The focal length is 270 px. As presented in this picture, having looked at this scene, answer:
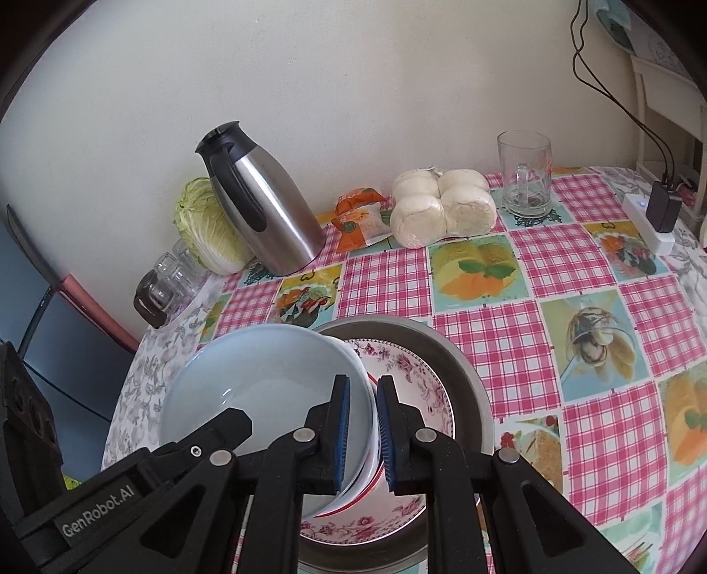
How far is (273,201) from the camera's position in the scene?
0.376 m

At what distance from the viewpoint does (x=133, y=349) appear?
1.241 metres

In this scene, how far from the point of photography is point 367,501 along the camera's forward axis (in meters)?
0.177

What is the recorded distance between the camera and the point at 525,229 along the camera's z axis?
32.5 centimetres

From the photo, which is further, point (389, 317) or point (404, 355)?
point (389, 317)

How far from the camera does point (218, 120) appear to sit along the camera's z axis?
16.05 inches

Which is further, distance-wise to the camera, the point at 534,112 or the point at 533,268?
the point at 534,112

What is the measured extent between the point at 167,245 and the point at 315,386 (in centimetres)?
83.1

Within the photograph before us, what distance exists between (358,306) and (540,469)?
0.933 feet

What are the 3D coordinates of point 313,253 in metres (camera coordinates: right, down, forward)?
(-0.078, -0.101, 0.460)

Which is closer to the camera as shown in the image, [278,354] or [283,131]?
[278,354]

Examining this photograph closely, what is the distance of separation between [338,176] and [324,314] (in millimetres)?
319

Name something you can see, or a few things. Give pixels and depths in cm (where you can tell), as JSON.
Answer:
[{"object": "cabbage", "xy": [203, 225], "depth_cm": 42.1}, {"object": "steel thermos jug", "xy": [265, 208]}, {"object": "glass mug", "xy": [526, 177]}]

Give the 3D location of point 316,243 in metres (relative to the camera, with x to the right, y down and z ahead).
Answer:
(-0.074, -0.119, 0.461)

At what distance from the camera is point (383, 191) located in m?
0.533

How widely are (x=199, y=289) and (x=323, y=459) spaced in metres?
0.611

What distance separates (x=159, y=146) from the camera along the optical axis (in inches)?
17.18

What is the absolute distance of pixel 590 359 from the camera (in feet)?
0.643
